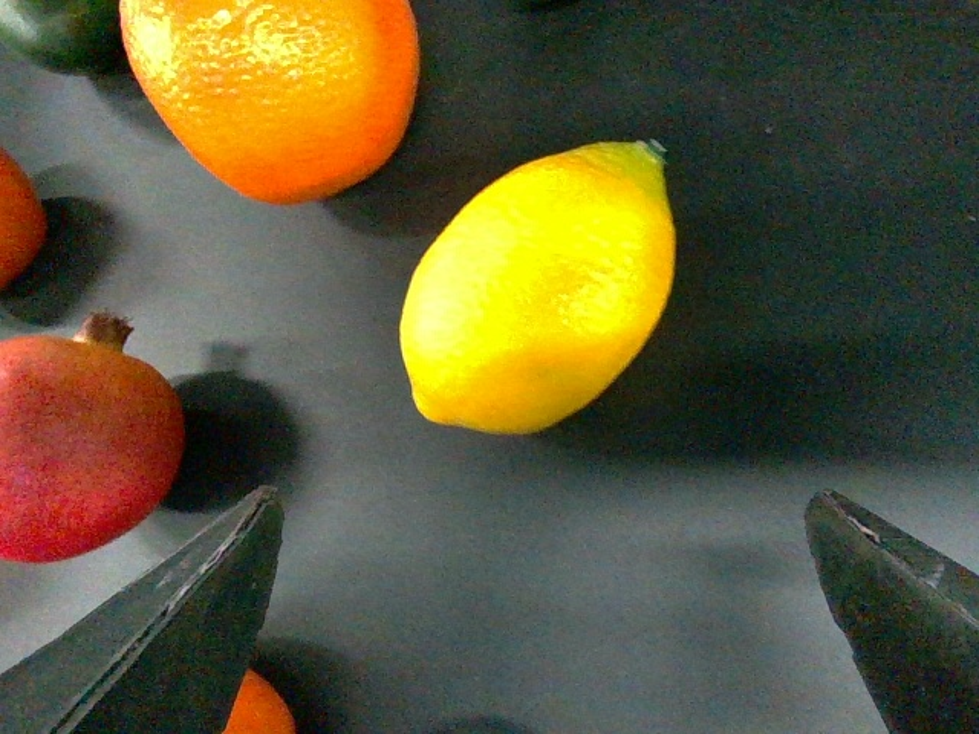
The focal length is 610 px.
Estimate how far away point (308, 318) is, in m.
0.232
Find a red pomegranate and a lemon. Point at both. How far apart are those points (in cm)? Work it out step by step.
Red pomegranate: at (83, 451), depth ≈ 19.0 cm
Lemon: at (539, 289), depth ≈ 14.0 cm
Difference across the image ≈ 14.6 cm
Depth difference = 19.0 − 14.0 = 5.0 cm
Distance = √(difference across the image² + depth difference²) = √(14.6² + 5.0²) = 15.4 cm
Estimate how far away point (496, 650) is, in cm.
18.3
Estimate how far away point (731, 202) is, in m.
0.187
